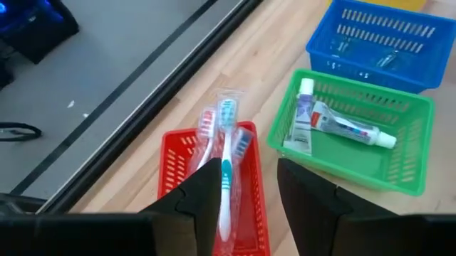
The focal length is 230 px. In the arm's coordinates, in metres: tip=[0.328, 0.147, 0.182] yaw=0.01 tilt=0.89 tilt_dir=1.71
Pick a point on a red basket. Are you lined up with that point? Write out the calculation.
Red basket: pixel (250, 206)
Spot straight below the gripper: (262, 219)
Gap right in the image ≈ -0.015 m
Gap up in the image ≈ 0.023 m
Image right, in the arm's axes = (cos(yaw), sin(yaw)) = (cos(0.01), sin(0.01)) = (1.000, 0.010)
Image up, in the arm's axes = (-sin(yaw), cos(yaw)) = (-0.010, 1.000)
Move = gap right × image right + gap up × image up = -0.015 × (1.000, 0.010) + 0.023 × (-0.010, 1.000) = (-0.015, 0.023) m
Goal = tip + move = (0.328, 0.147) + (-0.015, 0.023) = (0.313, 0.170) m
Distance to move = √((-0.015)² + 0.023²) = 0.027 m
Lined up (within 0.02 m)? 0.027 ≥ 0.02, so no
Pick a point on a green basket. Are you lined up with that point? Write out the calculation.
Green basket: pixel (356, 142)
Spot straight below the gripper: (262, 219)
Gap right in the image ≈ 0.124 m
Gap up in the image ≈ 0.097 m
Image right, in the arm's axes = (cos(yaw), sin(yaw)) = (cos(0.01), sin(0.01)) = (1.000, 0.010)
Image up, in the arm's axes = (-sin(yaw), cos(yaw)) = (-0.010, 1.000)
Move = gap right × image right + gap up × image up = 0.124 × (1.000, 0.010) + 0.097 × (-0.010, 1.000) = (0.123, 0.098) m
Goal = tip + move = (0.328, 0.147) + (0.123, 0.098) = (0.451, 0.245) m
Distance to move = √(0.123² + 0.098²) = 0.157 m
Lined up (within 0.02 m)? 0.157 ≥ 0.02, so no
